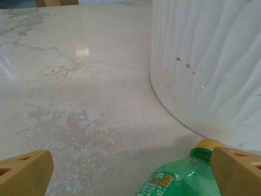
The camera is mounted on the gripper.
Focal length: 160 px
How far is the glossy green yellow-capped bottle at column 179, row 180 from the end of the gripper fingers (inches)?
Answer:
1.6
